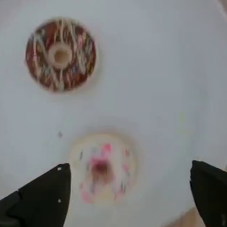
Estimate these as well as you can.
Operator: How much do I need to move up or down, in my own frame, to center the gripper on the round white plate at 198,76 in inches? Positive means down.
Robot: -1.4
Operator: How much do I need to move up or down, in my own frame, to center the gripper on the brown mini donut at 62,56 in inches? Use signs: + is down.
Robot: -1.9
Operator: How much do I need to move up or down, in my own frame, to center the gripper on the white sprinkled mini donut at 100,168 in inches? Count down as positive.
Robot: 1.1
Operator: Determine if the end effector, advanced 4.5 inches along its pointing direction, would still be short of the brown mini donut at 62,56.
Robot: no
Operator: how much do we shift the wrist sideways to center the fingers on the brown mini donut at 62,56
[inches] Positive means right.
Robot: -1.5
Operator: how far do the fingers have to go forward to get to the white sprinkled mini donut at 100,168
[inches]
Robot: 1.8
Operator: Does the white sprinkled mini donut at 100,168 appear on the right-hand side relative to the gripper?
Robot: no
